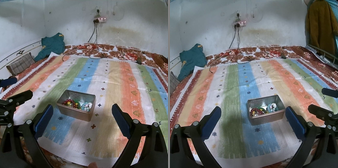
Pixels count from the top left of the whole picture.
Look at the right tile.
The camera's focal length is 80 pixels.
**Question:** The metal tin at (266, 117) or the floral blanket at (264, 51): which one is nearer the camera?
**Answer:** The metal tin

**Question:** How far is the teal garment at (192, 60) to the floral blanket at (264, 51), in millimeters? A rough figure will do. Spell it out.
**Answer:** Nine hundred thirty-nine millimetres

**Question:** How do the teal garment at (192, 60) and point (279, 128) compare, which is closer to the camera?
**Answer:** Point (279, 128)

**Question:** Okay, how far behind point (302, 115) does point (207, 54) sit, in millimeters? A rough figure will do. Spell it out.
**Answer:** Six hundred ninety-four millimetres

**Question:** Camera-to-striped cloth at (232, 90) range, in millimeters? A rough figure will do. Spell it out.
**Answer:** Four hundred seventy-five millimetres

**Question:** Check the photo: how much farther is point (192, 43) than point (253, 147), in millimeters? A rough figure will do. Spell it out.
**Answer:** Six hundred nineteen millimetres

**Question:** how far away is point (217, 138) from the camera in this shot
I need it in millimeters. A rough figure will do. Spell it out.
**Answer:** Two hundred thirty-five millimetres

**Question:** Distance, point (253, 147) to the striped cloth at (232, 90), in millimeters? A rough figure will do. Spell it out.
**Answer:** Three hundred forty-three millimetres

